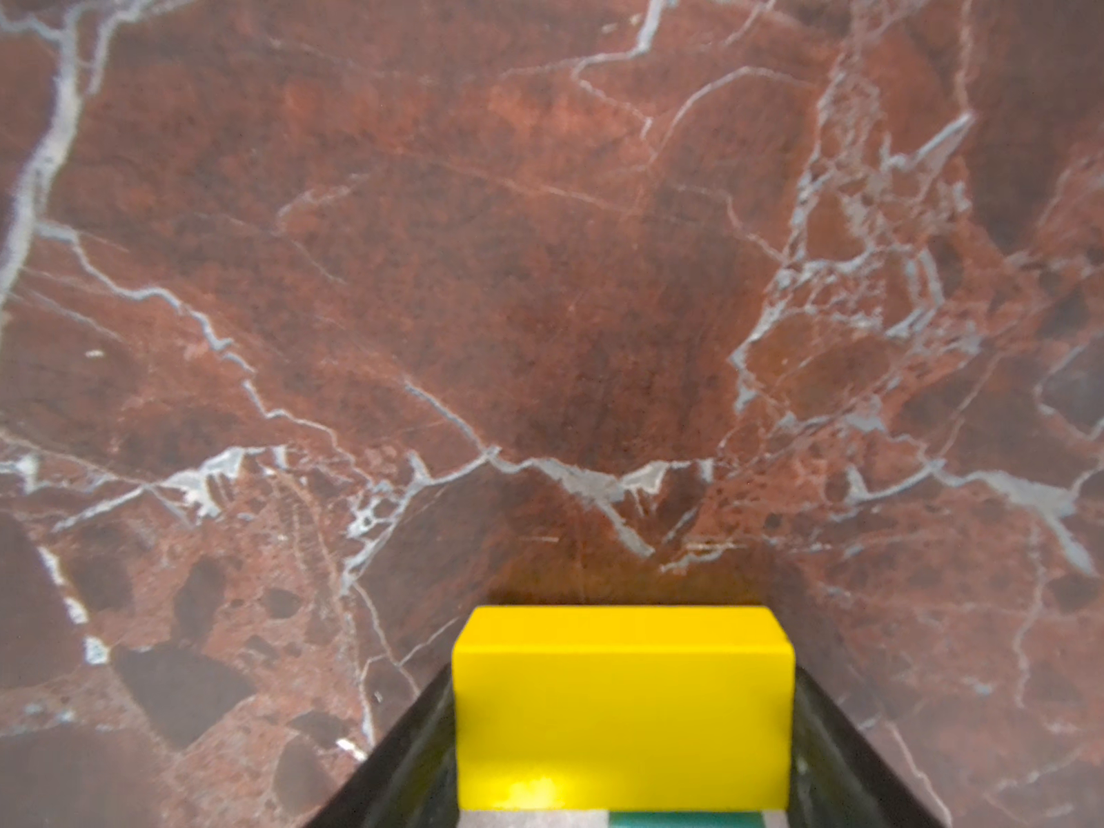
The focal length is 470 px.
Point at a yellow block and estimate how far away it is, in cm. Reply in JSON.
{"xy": [622, 708], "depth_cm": 8.2}
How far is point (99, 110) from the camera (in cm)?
9.5
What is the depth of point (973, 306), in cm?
9.0
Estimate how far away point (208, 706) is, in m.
0.105
